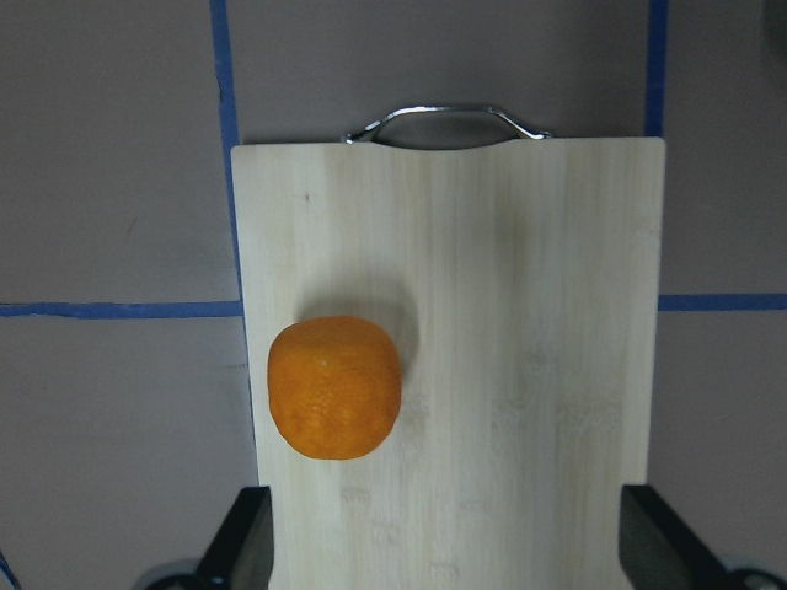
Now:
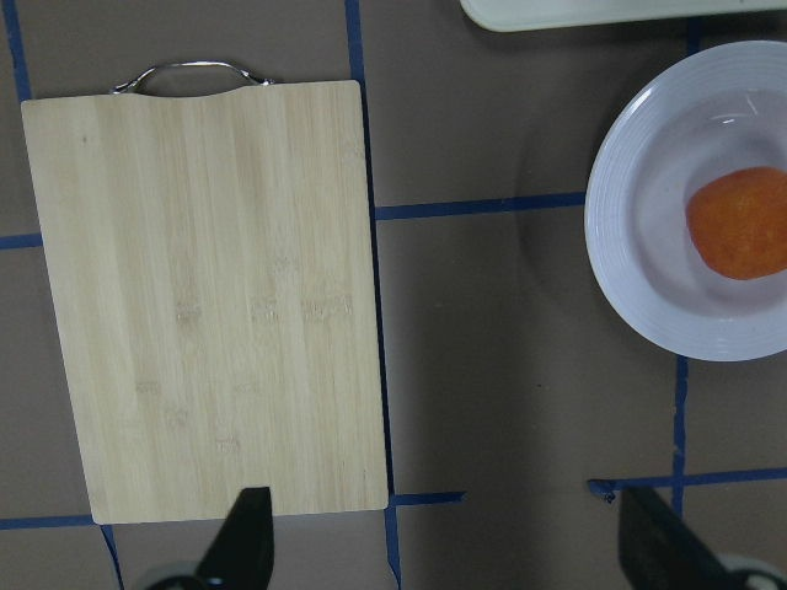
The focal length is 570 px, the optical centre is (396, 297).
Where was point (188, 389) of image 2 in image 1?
[403, 501]
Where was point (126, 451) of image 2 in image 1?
[319, 565]
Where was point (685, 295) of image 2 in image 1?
out of view
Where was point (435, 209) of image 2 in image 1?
[740, 300]
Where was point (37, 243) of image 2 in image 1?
[232, 313]
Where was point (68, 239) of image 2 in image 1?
[276, 317]
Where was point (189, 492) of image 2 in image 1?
out of view
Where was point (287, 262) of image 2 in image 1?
[544, 360]
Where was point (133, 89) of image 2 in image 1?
[370, 137]
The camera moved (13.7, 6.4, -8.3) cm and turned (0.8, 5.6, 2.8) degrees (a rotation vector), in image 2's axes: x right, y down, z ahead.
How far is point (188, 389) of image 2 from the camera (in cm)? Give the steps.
Match in image 1: (403, 501)
Lens distortion: small
Corrected for the turn = (403, 501) rotated by (-0.8, -5.6, -2.8) degrees = (357, 511)
Parallax in x = 357 − 188 = 169 px
Pixels from centre = 357 − 396 = -39 px
Depth = (focal length × move right − pixels from centre × move ahead) ÷ parallax = (570 × 13.7 − (-39) × (-8.3)) ÷ 169 = (7809 − 323.7) ÷ 169 = 7485.3 ÷ 169 = 44.3 cm
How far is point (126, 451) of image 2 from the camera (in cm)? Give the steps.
Match in image 1: (319, 565)
Lens distortion: small
Corrected for the turn = (319, 565) rotated by (-0.8, -5.6, -2.8) degrees = (274, 584)
Parallax in x = 274 − 126 = 148 px
Pixels from centre = 274 − 396 = -122 px
Depth = (focal length × move right − pixels from centre × move ahead) ÷ parallax = (570 × 13.7 − (-122) × (-8.3)) ÷ 148 = (7809 − 1012.6) ÷ 148 = 6796.4 ÷ 148 = 45.9 cm
